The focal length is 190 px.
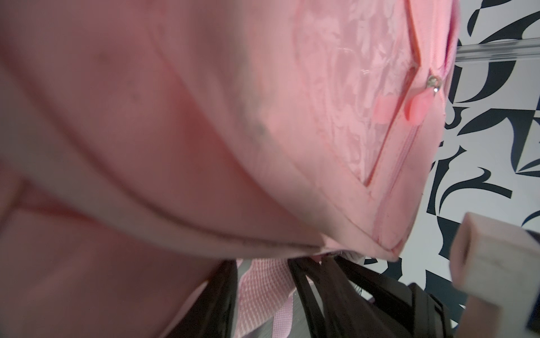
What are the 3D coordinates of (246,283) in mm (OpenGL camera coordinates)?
(-19, -73, -122)

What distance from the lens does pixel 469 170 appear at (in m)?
0.565

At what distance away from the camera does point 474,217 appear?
102mm

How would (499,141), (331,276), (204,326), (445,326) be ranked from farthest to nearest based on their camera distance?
(499,141)
(445,326)
(331,276)
(204,326)

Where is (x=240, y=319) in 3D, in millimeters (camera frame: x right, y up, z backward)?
(-22, -94, -121)

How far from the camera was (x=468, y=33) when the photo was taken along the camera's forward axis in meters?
0.529

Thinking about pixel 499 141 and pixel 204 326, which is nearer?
pixel 204 326

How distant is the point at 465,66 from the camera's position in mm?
593

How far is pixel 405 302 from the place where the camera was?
4.30 inches

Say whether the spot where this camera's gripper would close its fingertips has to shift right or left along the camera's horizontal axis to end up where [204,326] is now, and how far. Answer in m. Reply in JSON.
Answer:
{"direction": "left", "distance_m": 0.021}

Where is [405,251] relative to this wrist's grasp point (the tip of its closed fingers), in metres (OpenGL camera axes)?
(0.433, -0.226, -0.533)

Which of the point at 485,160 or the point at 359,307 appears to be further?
the point at 485,160

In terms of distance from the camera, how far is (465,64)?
23.33 inches

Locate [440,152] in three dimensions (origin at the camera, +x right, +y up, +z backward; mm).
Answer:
(528, 30, -605)

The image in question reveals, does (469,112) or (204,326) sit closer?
(204,326)

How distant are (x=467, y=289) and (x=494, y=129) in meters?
0.710

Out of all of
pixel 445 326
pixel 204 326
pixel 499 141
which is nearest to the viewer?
pixel 204 326

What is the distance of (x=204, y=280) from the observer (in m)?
0.087

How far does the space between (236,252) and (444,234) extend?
74.7 centimetres

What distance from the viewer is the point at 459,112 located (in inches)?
23.21

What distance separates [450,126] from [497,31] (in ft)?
0.798

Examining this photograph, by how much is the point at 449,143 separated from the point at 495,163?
0.376 feet

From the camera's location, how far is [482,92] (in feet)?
1.857

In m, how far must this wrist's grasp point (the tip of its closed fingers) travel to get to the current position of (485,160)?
0.763

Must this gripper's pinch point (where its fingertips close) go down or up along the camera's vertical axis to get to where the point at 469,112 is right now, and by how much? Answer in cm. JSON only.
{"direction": "up", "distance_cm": 19.3}

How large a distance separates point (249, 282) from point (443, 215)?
71.2 cm
